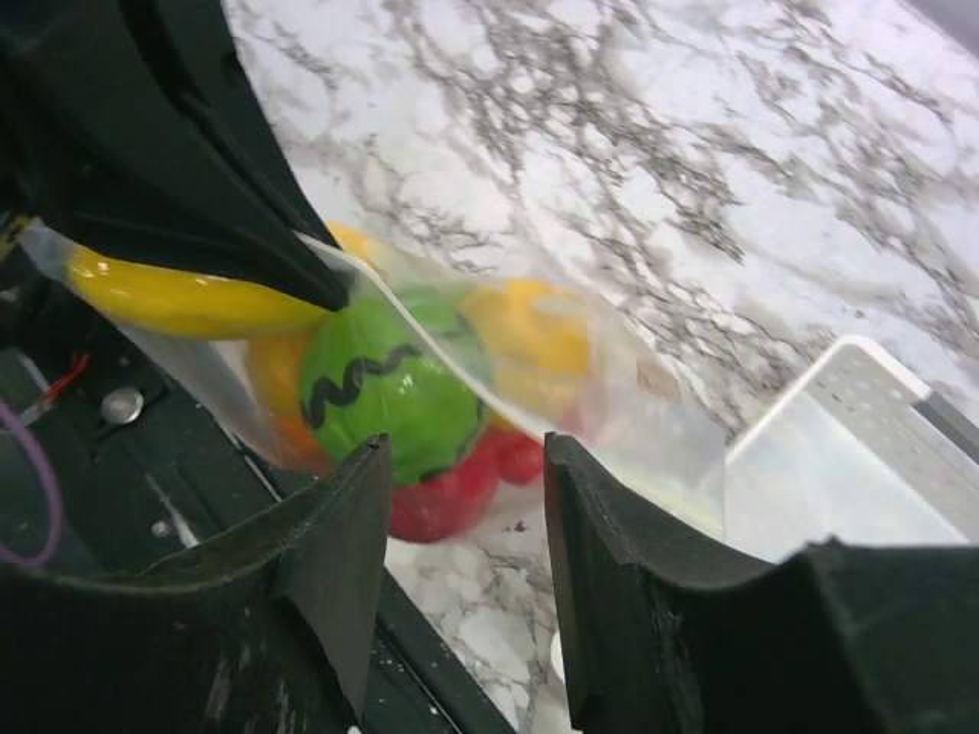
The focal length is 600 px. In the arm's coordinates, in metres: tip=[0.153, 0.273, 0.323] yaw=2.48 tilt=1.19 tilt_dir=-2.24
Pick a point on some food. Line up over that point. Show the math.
Food: pixel (369, 378)
Spot straight below the gripper: (486, 528)
Error right in the picture: about -0.038 m
Error up in the picture: about 0.035 m
Picture right, in the arm's axes = (cos(yaw), sin(yaw)) = (cos(2.48), sin(2.48)) = (-0.789, 0.614)
Picture up, in the arm's axes = (-sin(yaw), cos(yaw)) = (-0.614, -0.789)
Move = error right * picture right + error up * picture up = -0.038 * (-0.789, 0.614) + 0.035 * (-0.614, -0.789) = (0.008, -0.051) m
Target = tip + move = (0.153, 0.273) + (0.008, -0.051) = (0.161, 0.222) m
Distance to move = sqrt(0.008^2 + (-0.051)^2) = 0.052 m
Lined up before the move (within 0.02 m)? 0.052 >= 0.02, so no
